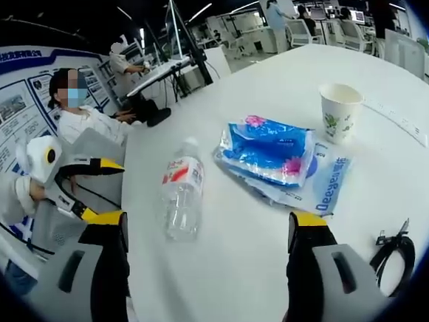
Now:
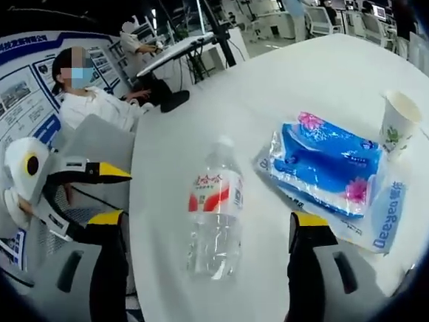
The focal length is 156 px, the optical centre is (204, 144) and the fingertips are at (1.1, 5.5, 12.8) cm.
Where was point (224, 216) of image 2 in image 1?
[184, 184]
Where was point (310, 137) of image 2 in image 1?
[253, 132]
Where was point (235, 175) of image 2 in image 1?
[195, 161]
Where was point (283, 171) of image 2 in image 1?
[231, 158]
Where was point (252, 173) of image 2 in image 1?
[212, 163]
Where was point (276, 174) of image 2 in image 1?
[227, 161]
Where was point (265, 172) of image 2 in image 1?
[220, 161]
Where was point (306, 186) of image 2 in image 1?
[248, 166]
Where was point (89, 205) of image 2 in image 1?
[89, 198]
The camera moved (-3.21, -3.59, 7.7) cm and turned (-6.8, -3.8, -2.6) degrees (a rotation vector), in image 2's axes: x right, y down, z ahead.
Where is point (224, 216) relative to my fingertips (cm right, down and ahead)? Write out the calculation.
Match in image 1: (184, 184)
Lens distortion: too large to triangulate
Depth ≈ 12.5 cm
Right of the camera ≈ 1.7 cm
Down from the camera ≈ 6.3 cm
From the fingertips = (right, down, depth) - fingertips = (1.7, 6.3, 12.5) - (1.1, 5.5, 12.8) = (0.6, 0.8, -0.3) cm
Would closing now pinch that exact spot? yes
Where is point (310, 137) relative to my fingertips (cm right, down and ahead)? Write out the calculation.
Match in image 1: (253, 132)
Lens distortion: too large to triangulate
Depth ≈ 15.5 cm
Right of the camera ≈ 12.5 cm
Down from the camera ≈ -0.8 cm
From the fingertips = (right, down, depth) - fingertips = (12.5, -0.8, 15.5) - (1.1, 5.5, 12.8) = (11.4, -6.3, 2.7) cm
Would closing now pinch that exact spot? no
